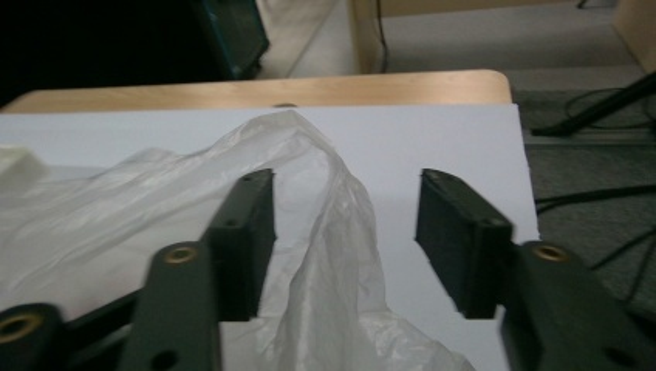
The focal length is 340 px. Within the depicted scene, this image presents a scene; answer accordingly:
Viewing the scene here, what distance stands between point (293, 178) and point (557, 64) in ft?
5.543

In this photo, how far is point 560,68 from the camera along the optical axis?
57.36 inches

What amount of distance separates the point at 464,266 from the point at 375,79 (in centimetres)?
36.6

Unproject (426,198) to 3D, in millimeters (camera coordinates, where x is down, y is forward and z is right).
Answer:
(4, 98, 29)

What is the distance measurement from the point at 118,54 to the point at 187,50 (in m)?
0.319

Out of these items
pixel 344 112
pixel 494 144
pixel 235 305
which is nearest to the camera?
pixel 235 305

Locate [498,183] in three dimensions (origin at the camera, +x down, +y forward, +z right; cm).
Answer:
(-0.2, 23.8, 12.3)

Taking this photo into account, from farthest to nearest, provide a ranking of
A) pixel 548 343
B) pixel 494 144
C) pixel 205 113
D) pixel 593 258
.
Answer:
pixel 593 258 → pixel 205 113 → pixel 494 144 → pixel 548 343

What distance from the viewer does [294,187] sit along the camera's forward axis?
276mm

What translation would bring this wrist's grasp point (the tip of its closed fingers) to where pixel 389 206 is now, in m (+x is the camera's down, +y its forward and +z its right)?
(0.006, 0.133, 0.037)

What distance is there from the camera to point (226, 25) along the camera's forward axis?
1.639 m

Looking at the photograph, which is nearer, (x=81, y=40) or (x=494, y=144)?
(x=494, y=144)

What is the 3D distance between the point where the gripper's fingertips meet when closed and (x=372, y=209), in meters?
0.137

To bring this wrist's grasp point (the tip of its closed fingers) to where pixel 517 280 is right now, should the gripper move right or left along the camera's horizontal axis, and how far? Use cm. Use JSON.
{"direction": "right", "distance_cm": 3.0}

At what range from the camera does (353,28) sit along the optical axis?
1431mm

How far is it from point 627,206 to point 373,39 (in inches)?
46.97

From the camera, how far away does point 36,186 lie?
0.872 feet

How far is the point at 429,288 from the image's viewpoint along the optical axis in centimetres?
19.7

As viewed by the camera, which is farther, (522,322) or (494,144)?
(494,144)

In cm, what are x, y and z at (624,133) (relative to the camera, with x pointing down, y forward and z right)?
(-17.9, 113.4, 101.3)

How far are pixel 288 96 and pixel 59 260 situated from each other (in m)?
0.289

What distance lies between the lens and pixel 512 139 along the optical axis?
0.264 m

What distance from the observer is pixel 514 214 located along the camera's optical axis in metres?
0.219

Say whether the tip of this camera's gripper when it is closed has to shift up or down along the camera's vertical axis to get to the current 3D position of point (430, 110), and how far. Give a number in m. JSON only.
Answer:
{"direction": "up", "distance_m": 0.079}

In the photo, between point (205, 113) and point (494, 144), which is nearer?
point (494, 144)

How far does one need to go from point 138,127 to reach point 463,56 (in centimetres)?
168.6

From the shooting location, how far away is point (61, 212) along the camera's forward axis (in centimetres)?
28.8
